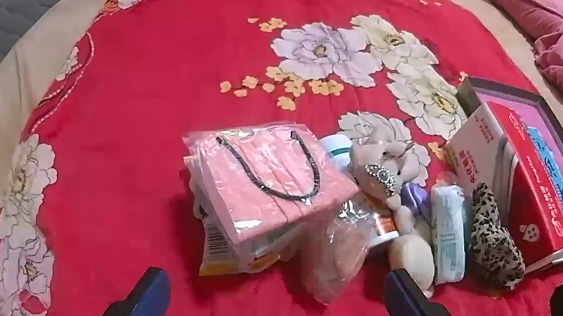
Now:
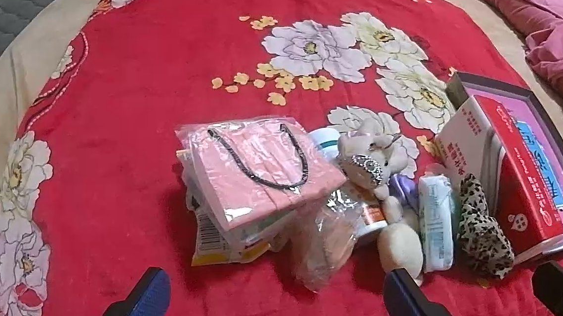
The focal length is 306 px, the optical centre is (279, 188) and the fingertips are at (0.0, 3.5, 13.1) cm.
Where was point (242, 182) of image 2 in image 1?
[252, 193]
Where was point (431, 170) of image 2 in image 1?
[443, 179]
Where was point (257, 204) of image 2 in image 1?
[267, 216]
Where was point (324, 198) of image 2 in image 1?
[336, 209]
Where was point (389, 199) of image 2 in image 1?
[401, 209]
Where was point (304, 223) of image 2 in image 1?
[315, 234]
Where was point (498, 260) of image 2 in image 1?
[509, 271]
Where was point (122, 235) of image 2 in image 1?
[127, 243]
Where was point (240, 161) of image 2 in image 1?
[249, 171]
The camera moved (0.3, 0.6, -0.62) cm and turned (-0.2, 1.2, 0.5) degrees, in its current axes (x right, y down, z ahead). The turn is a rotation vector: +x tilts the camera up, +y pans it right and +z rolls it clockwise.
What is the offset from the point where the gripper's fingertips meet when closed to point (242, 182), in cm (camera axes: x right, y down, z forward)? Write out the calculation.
In image 1: (252, 193)
Lens distortion: small
Corrected for the turn = (252, 193) rotated by (0.2, -1.2, -0.5) degrees = (246, 192)
Parallax in y = 192 - 182 = 10 px
Pixels from centre = 192 - 188 = 4 px
Depth = (focal length × move down - pixels from centre × move ahead) / parallax = (306 × 0.6 - 4 × (-0.62)) / 10 = (183.6 - (-2.48)) / 10 = 186.08 / 10 = 18.6 cm
Right of the camera = (x - centre x) × depth / focal length = (242 - 279) × 18.6 / 306 = -2.2 cm
Down from the camera = (y - centre y) × depth / focal length = (182 - 188) × 18.6 / 306 = -0.4 cm
From the fingertips = (right, down, depth) - fingertips = (-2.2, -0.4, 18.6) - (0.0, 3.5, 13.1) = (-2.2, -3.9, 5.5) cm
Between the fingers? no
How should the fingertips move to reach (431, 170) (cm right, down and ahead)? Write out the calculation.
In image 1: (443, 179)
Lens distortion: too large to triangulate
Depth ≈ 31.6 cm
Right of the camera ≈ 17.3 cm
Down from the camera ≈ -2.0 cm
From the fingertips = (right, down, depth) - fingertips = (17.3, -2.0, 31.6) - (0.0, 3.5, 13.1) = (17.3, -5.5, 18.5) cm
Between the fingers? no
